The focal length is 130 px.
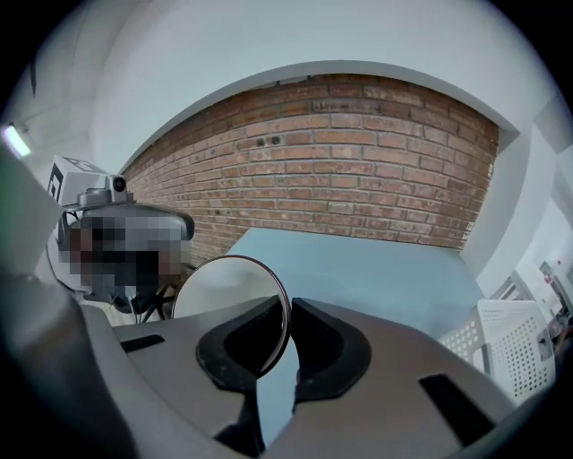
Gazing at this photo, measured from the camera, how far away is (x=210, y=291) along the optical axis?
12.3cm

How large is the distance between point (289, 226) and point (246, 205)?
0.269 meters

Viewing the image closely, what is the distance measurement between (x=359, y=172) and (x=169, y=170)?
4.024 feet

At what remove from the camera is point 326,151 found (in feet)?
1.568

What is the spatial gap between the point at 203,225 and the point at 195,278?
1009 millimetres

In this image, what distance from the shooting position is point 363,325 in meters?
0.060

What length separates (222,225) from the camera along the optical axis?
0.887 meters

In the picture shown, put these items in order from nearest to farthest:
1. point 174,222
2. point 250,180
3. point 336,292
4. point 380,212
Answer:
point 174,222 < point 336,292 < point 380,212 < point 250,180

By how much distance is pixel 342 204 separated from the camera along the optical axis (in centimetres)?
57.7

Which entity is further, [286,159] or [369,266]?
[286,159]

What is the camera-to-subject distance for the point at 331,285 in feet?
1.433

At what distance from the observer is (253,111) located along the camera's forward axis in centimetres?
45.5

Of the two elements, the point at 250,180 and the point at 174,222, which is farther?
the point at 250,180

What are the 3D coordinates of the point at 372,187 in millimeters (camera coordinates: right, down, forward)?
(356, -185, 494)

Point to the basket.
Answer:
(510, 344)

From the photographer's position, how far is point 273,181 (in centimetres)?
61.5

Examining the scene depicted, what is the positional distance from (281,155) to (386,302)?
68.3cm

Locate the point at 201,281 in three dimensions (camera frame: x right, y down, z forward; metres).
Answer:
(-0.088, 0.050, 0.121)
